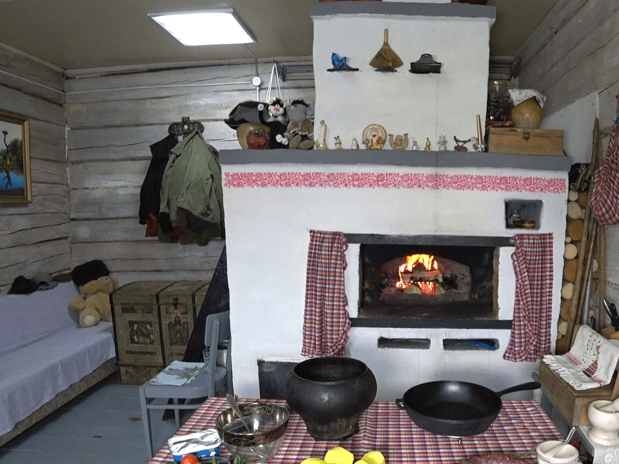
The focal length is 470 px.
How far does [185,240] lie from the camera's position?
4.84m

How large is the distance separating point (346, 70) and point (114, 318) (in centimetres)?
315

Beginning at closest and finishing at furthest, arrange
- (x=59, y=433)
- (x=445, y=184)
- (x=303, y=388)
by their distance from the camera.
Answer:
(x=303, y=388), (x=445, y=184), (x=59, y=433)

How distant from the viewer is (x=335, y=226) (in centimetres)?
291

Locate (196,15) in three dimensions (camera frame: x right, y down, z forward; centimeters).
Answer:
(-80, -161, 387)

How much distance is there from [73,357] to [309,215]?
8.01 feet

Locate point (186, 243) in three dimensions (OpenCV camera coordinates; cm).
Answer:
(-115, 13, 494)

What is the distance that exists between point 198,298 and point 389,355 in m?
2.18

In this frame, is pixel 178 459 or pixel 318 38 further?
pixel 318 38

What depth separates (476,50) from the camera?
9.37 ft

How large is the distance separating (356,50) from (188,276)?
122 inches

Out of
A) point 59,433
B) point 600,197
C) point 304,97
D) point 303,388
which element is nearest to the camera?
point 303,388

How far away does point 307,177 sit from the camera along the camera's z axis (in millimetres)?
2905

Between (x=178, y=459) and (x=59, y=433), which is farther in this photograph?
(x=59, y=433)

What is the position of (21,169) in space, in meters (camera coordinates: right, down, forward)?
(-2.50, -0.54, 4.80)

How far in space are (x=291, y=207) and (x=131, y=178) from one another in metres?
2.83

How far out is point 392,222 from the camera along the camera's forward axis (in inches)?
111

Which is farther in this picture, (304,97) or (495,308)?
(304,97)

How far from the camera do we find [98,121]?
5.30m

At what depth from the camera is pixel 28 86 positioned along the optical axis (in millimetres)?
4933

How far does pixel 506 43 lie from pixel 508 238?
2.28 metres

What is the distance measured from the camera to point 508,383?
277 cm

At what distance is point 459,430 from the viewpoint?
4.95 feet
